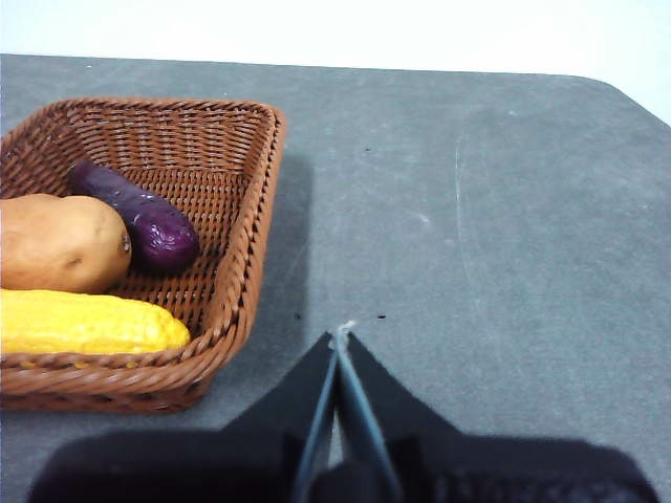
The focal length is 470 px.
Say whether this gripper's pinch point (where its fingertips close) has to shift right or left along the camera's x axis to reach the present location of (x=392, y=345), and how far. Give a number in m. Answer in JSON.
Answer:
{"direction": "right", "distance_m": 0.029}

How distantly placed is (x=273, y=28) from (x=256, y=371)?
0.566 m

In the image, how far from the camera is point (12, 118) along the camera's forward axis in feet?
1.652

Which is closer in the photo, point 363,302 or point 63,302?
point 63,302

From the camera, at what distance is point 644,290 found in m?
0.329

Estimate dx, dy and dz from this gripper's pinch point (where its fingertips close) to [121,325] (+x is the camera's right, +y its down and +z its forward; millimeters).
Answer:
(-102, 9, 84)

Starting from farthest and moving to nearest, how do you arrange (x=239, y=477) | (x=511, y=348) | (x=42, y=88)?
1. (x=42, y=88)
2. (x=511, y=348)
3. (x=239, y=477)

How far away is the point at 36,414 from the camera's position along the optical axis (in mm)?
233

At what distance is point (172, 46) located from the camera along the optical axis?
686 mm

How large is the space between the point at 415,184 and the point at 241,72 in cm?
36.1

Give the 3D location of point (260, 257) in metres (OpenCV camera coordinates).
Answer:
(-0.043, 0.004, 0.243)

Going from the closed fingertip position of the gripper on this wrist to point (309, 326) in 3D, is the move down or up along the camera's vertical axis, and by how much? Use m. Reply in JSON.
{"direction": "down", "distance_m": 0.021}

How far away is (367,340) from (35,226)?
18.6cm

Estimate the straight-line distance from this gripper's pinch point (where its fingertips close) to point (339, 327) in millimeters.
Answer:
157

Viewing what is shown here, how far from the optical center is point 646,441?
0.779ft

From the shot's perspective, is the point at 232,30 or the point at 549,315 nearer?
the point at 549,315

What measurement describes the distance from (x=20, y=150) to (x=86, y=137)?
65mm

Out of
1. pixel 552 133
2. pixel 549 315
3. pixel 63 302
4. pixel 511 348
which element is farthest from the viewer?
pixel 552 133

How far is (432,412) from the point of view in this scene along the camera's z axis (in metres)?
0.087

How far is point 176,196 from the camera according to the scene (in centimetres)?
37.5

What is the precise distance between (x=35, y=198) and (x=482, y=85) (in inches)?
23.06

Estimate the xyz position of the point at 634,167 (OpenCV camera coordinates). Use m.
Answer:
(0.293, -0.084, 0.479)

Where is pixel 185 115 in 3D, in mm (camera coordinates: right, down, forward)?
(-132, -112, 394)

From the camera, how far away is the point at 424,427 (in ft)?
0.265

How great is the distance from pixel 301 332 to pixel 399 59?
54.8cm

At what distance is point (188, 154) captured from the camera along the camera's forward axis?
15.98 inches

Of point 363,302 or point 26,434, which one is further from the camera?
point 363,302
